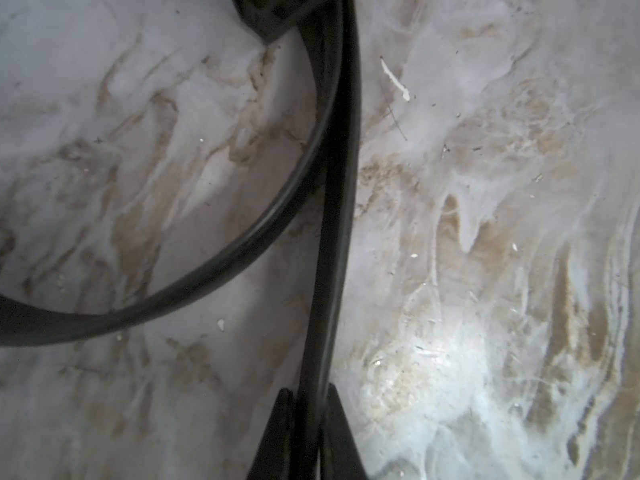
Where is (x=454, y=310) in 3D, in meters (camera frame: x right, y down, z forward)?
(0.050, 0.025, 0.105)

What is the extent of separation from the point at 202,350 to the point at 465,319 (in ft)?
0.317

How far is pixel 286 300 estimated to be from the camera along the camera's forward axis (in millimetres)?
95

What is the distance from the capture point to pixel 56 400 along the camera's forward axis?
3.21 inches

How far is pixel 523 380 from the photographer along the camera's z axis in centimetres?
10.6

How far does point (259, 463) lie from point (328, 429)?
0.019m

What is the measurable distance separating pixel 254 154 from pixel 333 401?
0.270 ft

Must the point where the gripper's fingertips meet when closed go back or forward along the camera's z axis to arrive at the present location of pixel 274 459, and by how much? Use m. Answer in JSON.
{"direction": "back", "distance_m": 0.030}

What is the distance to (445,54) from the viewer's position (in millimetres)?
115

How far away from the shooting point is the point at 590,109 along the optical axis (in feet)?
0.398

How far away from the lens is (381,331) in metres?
0.100

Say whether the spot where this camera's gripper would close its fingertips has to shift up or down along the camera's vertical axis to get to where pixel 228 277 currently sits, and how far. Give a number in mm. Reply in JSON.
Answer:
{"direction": "up", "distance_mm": 41}

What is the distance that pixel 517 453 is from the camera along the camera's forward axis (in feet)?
0.336

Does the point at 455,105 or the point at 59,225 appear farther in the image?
the point at 455,105

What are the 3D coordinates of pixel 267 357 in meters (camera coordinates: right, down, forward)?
(-0.019, 0.039, 0.092)

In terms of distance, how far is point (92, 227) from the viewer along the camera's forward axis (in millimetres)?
88

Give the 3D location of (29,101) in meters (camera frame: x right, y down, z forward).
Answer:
(-0.104, -0.047, 0.090)

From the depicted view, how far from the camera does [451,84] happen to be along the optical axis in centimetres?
11.4

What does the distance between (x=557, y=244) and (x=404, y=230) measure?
61 mm

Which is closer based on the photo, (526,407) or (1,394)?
(1,394)

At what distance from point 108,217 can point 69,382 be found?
5.4 centimetres

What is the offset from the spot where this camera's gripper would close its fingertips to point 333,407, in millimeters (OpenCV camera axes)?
(12, -8, -15)

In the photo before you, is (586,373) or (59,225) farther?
(586,373)

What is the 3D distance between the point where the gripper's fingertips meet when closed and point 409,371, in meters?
0.042

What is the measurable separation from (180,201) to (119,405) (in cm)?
6.9
